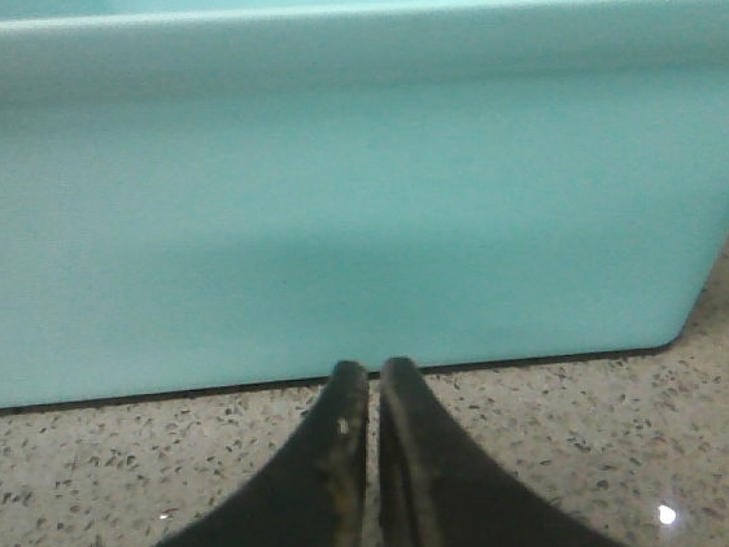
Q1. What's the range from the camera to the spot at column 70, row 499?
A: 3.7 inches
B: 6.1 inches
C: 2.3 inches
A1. B

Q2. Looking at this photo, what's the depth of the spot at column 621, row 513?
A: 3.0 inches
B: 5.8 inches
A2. B

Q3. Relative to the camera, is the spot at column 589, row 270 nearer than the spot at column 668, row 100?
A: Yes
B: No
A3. B

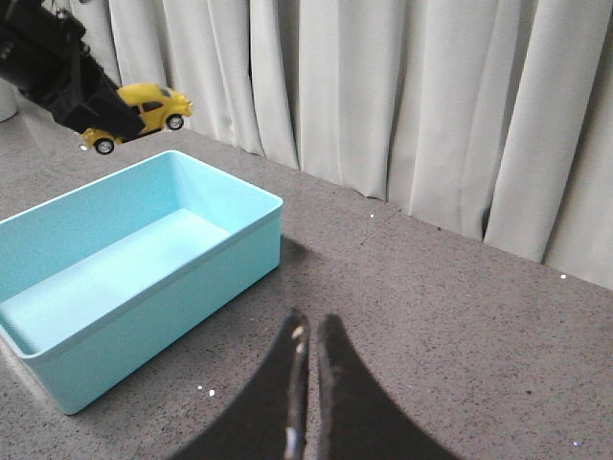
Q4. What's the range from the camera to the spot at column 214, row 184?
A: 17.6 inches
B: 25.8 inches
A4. B

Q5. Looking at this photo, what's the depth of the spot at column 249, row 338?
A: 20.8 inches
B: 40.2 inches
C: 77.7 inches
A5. A

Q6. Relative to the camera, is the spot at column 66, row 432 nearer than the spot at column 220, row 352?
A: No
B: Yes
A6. B

